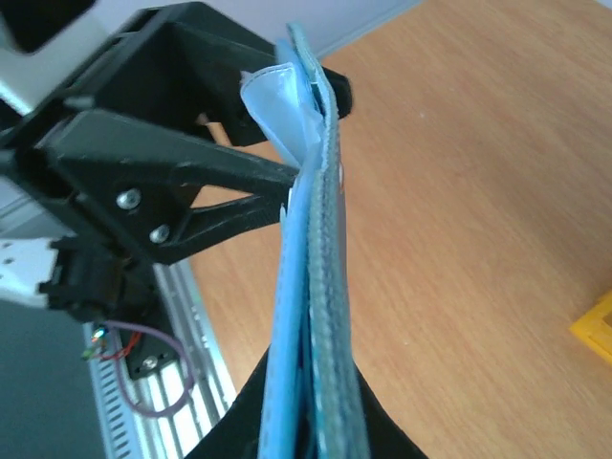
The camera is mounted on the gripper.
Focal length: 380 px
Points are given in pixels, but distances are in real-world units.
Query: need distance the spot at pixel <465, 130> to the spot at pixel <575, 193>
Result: roughly 0.152 m
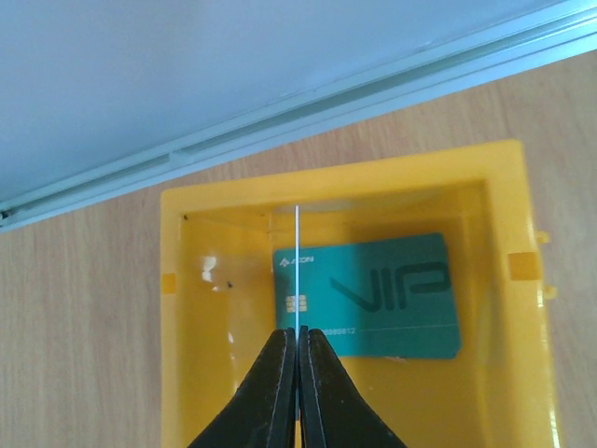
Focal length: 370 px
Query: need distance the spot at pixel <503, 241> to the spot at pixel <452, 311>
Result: roughly 0.075 m
